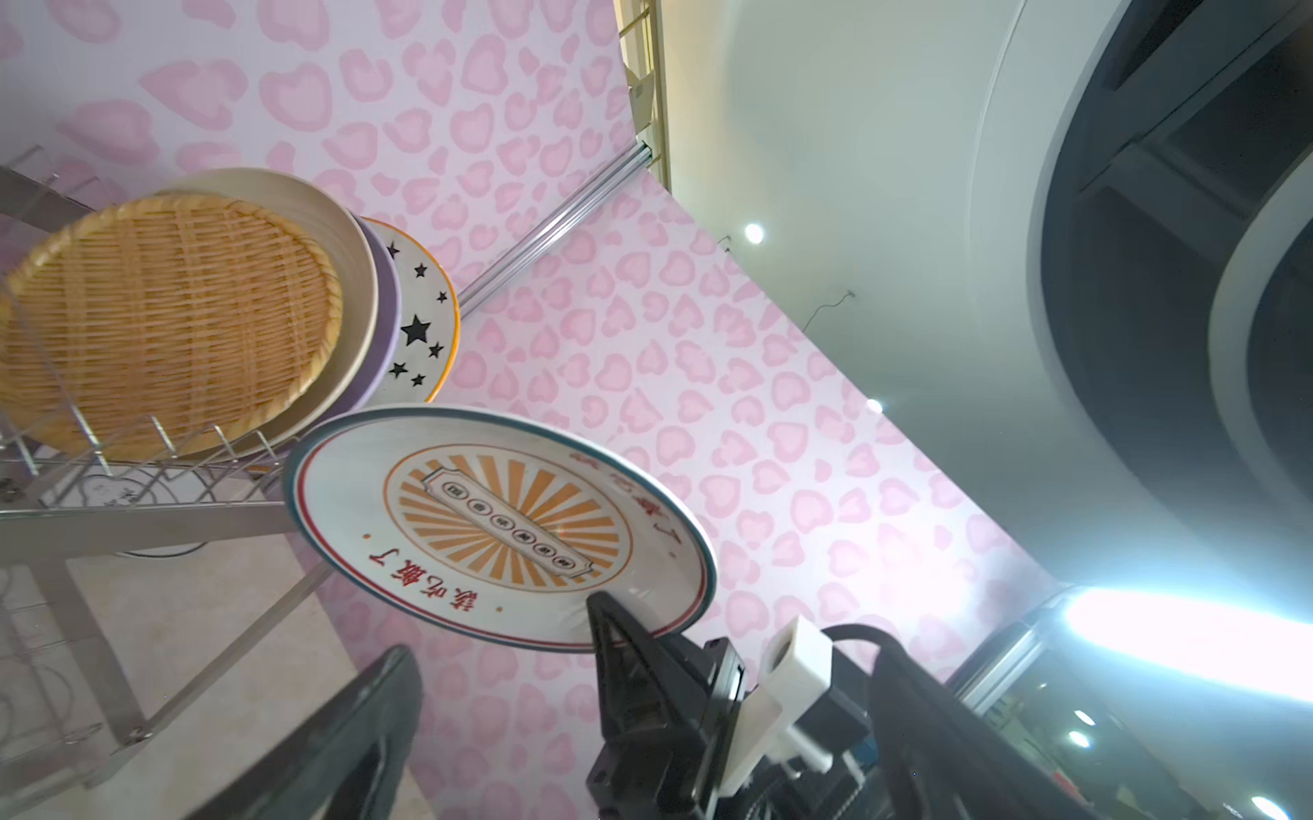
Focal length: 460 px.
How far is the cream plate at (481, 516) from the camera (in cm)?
20.0
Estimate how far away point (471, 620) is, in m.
0.28
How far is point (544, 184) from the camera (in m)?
0.84
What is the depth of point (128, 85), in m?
0.42
